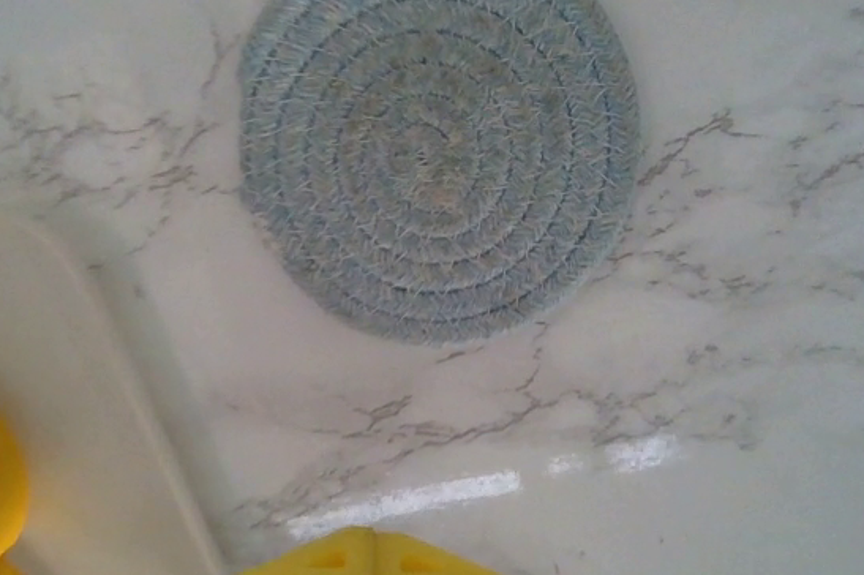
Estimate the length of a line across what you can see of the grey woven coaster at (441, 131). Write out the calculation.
True size ≈ 10.6 cm
Opposite edges: (240, 141), (638, 141)
Size in the image = 638 - 240 = 398 px
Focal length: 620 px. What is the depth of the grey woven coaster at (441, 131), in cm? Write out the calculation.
Distance from the camera = focal length · true size / size in the image = 620 · 10.6 / 398 = 16.5 cm
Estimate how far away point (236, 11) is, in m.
0.165
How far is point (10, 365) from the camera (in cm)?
20.0
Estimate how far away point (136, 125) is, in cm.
17.7
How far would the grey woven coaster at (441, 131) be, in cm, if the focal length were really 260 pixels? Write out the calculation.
Distance from the camera = focal length · true size / size in the image = 260 · 10.6 / 398 = 6.9 cm
